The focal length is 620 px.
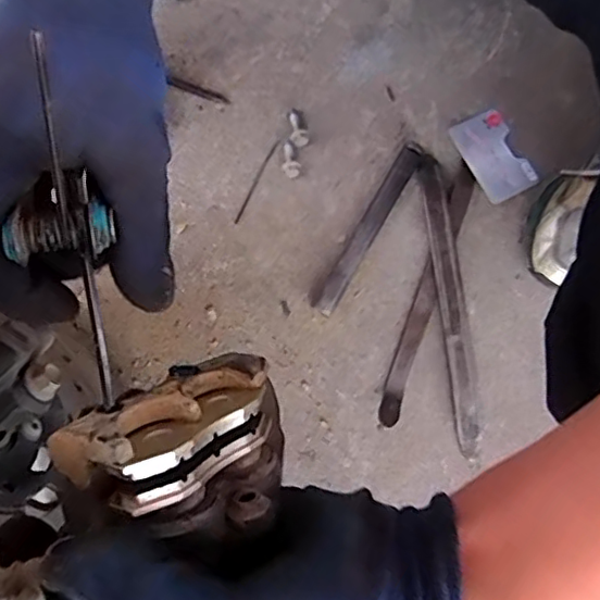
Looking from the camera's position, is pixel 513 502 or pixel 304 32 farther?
pixel 304 32

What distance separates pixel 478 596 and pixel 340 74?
528 millimetres

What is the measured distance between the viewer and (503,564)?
0.681 feet

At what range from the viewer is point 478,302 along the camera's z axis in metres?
0.588

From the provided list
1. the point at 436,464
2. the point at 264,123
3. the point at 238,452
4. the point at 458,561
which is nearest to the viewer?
the point at 458,561

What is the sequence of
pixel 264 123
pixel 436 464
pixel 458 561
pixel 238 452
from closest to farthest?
pixel 458 561, pixel 238 452, pixel 436 464, pixel 264 123

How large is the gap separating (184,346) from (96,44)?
391 mm

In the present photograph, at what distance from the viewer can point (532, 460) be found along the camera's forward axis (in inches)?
9.43

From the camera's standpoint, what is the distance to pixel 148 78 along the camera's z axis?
22.3cm

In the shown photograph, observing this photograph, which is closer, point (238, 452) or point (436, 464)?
point (238, 452)

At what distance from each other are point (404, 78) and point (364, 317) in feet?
0.802

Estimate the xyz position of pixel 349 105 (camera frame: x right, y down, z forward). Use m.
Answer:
(0.049, -0.192, 0.618)

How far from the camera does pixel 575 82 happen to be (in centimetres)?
60.5

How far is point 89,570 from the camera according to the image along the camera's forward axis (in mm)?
188

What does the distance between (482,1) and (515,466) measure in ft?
1.780

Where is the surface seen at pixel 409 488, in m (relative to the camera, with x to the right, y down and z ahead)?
(0.097, 0.168, 0.555)

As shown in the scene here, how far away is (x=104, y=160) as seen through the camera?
216mm

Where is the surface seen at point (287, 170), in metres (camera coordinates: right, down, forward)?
(-0.012, -0.124, 0.597)

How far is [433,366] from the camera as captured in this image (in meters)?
0.573

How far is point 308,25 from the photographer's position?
2.073 feet

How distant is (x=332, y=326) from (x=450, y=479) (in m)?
0.173

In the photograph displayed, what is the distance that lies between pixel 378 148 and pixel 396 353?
20.2cm
